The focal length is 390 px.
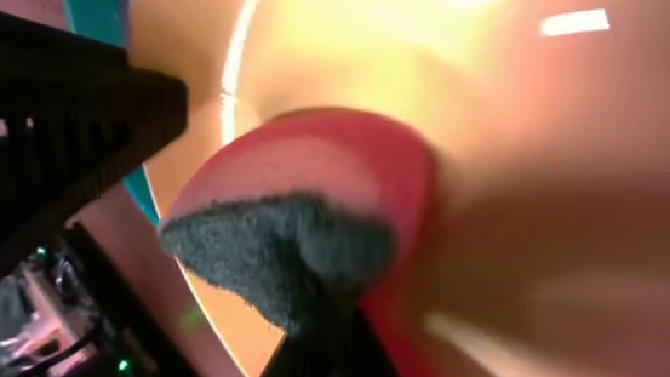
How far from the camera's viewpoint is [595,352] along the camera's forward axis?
0.235ft

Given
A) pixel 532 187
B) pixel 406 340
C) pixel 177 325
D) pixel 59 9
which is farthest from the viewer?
pixel 177 325

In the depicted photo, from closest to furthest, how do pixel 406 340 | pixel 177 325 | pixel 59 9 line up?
pixel 406 340 → pixel 59 9 → pixel 177 325

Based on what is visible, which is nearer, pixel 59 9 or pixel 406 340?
pixel 406 340

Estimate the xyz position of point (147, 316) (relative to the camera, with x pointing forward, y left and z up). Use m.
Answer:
(0.333, 0.160, -0.110)

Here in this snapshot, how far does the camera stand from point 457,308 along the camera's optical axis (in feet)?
0.280

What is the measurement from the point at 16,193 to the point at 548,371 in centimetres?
10.9

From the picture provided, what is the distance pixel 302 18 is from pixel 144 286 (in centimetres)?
29.5

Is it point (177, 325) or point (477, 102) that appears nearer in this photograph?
point (477, 102)

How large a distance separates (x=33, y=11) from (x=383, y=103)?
0.780ft

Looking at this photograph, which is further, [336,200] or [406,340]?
[406,340]

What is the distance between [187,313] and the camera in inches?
10.45

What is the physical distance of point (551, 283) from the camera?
0.071 metres

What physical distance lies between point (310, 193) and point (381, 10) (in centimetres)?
3.6

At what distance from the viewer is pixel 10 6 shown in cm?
23.3

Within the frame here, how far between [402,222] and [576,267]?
0.099ft

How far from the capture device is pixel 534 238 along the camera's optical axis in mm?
70

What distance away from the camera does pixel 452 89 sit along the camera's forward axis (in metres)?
0.069

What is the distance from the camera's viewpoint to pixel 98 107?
0.246 feet

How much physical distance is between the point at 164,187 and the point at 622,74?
104 mm

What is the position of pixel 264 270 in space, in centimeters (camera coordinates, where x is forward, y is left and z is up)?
(7.0, 1.3, -1.5)

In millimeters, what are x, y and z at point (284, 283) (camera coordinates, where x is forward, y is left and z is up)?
(70, 9, -17)

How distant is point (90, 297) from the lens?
0.338 metres
